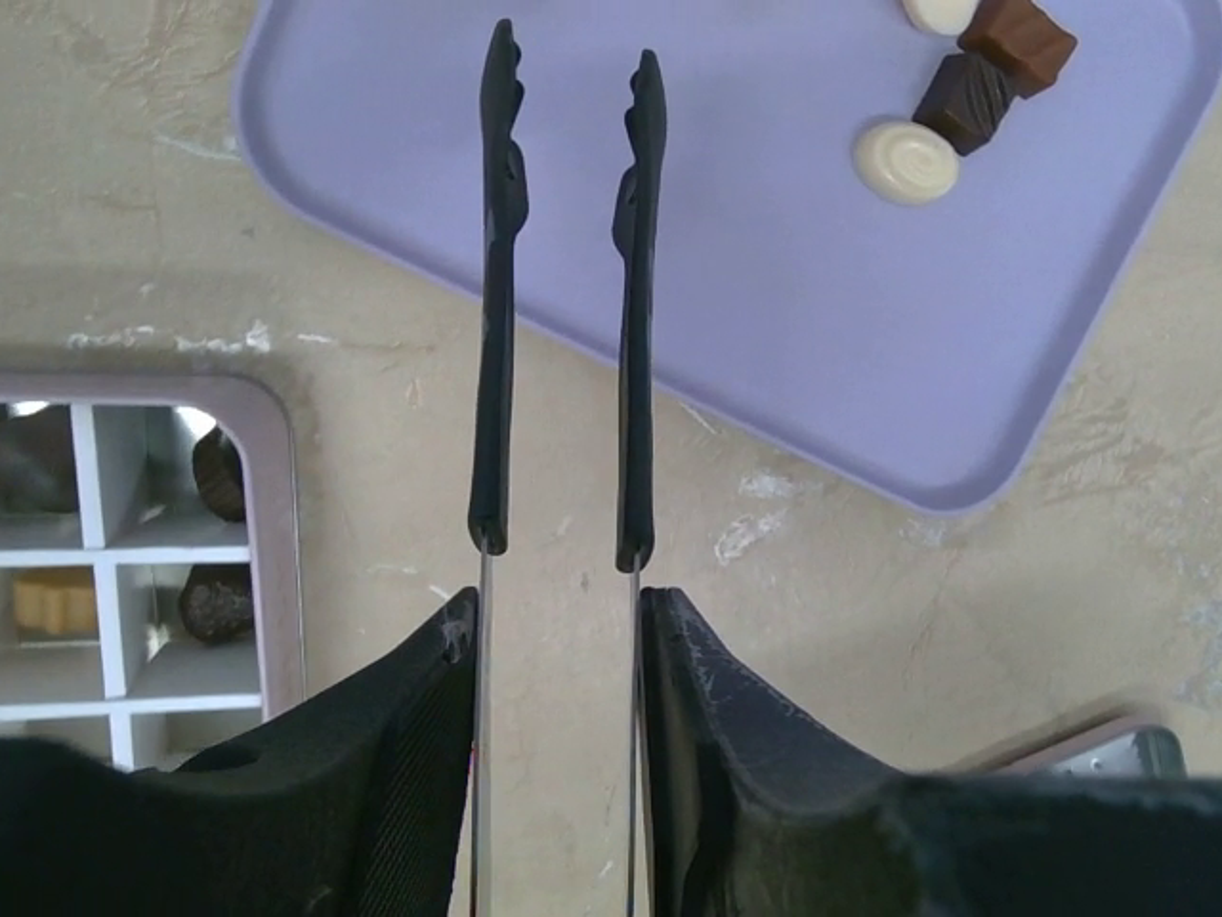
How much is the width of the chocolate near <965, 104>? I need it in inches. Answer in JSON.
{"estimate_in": 1.0}
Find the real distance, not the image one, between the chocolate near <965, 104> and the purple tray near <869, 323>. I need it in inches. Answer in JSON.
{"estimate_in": 3.2}
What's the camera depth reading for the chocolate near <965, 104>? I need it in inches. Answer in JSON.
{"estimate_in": 11.1}
